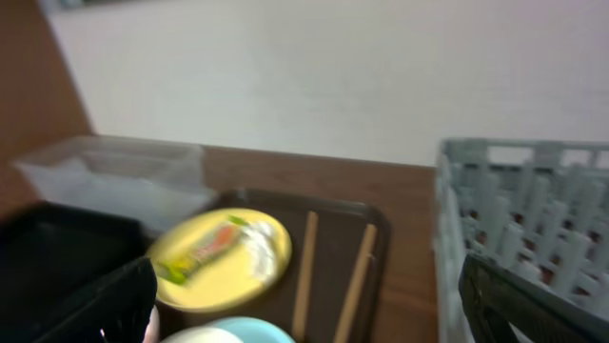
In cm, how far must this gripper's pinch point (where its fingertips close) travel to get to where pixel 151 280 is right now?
4.7

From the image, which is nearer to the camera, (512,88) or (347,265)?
(347,265)

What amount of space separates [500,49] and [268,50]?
410mm

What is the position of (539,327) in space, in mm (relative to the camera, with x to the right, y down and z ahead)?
(47, 31, 61)

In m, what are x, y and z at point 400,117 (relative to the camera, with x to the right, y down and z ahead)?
(0.186, -0.099, 0.581)

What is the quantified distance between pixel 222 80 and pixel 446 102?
473mm

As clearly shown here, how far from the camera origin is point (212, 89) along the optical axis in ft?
2.373

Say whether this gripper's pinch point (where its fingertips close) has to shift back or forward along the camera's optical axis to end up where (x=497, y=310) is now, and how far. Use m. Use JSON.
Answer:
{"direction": "back", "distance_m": 0.021}

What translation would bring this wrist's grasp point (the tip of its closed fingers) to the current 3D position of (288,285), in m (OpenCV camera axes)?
(-0.015, 0.103, 0.274)

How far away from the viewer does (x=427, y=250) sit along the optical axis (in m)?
0.404

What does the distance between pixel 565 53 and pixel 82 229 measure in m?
0.797

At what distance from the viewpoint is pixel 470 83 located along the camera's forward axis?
0.512 meters

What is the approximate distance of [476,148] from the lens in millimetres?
460

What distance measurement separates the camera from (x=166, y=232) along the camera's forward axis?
476 mm

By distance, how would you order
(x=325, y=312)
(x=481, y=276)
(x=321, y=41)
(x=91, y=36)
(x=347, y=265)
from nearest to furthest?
1. (x=481, y=276)
2. (x=325, y=312)
3. (x=347, y=265)
4. (x=321, y=41)
5. (x=91, y=36)

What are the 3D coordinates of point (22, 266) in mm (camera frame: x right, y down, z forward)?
(-401, 138, 439)

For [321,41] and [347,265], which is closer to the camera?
[347,265]

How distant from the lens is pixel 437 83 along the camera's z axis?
1.744 feet

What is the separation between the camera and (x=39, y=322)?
0.201 feet

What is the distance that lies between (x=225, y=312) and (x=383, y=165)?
41.3 cm

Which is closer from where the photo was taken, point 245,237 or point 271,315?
point 271,315

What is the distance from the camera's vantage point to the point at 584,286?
31.7 cm

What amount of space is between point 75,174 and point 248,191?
270 millimetres

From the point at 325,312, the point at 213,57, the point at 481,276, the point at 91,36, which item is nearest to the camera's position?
the point at 481,276

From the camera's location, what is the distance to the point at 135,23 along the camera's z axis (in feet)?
2.397

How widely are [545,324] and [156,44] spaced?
2.779 feet

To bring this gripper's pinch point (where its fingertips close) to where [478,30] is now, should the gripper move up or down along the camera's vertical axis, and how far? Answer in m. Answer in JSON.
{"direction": "up", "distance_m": 0.252}
